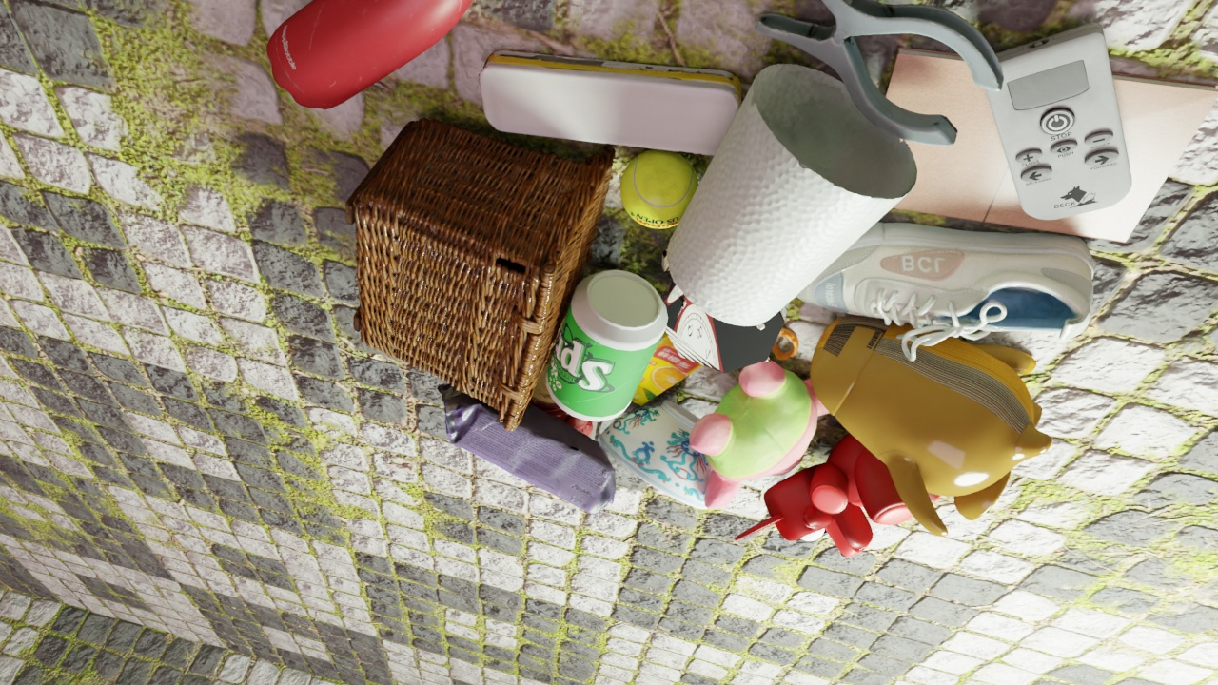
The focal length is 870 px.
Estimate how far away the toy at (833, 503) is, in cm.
96.3
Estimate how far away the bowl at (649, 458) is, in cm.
96.6
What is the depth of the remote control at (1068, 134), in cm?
61.5
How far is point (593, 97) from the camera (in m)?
0.674
